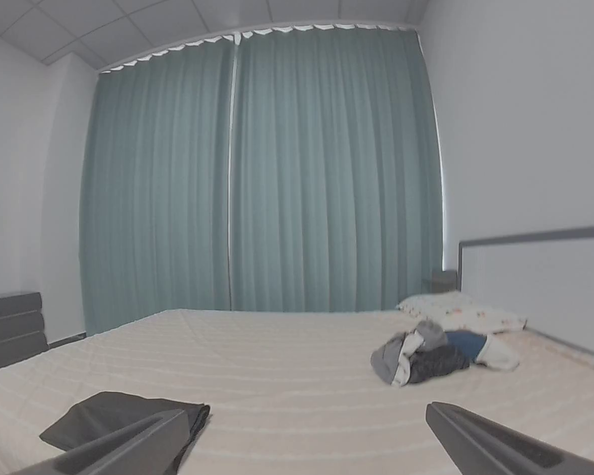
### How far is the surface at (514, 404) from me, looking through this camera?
roughly 41.2 centimetres

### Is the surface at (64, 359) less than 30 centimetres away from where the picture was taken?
no

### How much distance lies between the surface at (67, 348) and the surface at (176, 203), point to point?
roughly 153.4 centimetres

